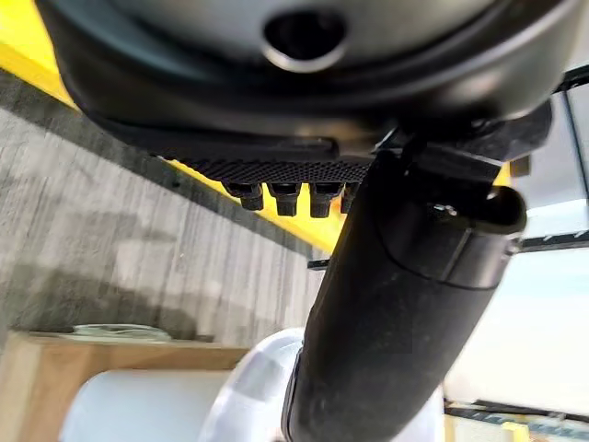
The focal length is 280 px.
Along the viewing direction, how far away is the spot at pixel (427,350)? Its depth is about 60 millimetres.
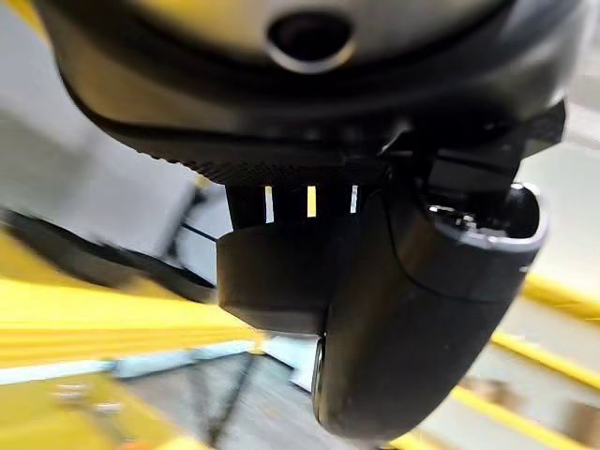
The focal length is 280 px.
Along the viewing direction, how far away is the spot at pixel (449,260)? Its depth is about 55 millimetres.
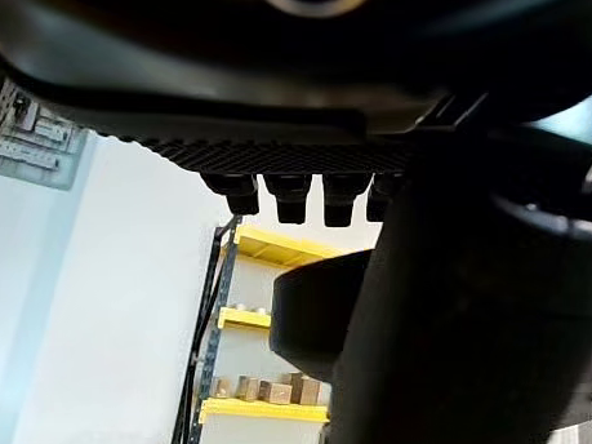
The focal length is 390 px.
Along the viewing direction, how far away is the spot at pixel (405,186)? Its depth is about 67 millimetres.
